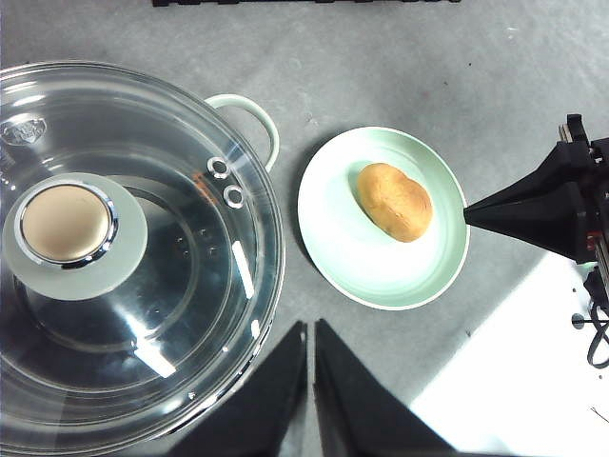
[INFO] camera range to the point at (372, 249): 477 mm.
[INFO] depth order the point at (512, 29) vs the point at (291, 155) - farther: The point at (512, 29).
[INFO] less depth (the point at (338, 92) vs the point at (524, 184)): The point at (524, 184).
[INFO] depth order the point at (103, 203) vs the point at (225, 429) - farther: The point at (103, 203).
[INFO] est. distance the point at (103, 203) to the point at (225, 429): 181 mm.
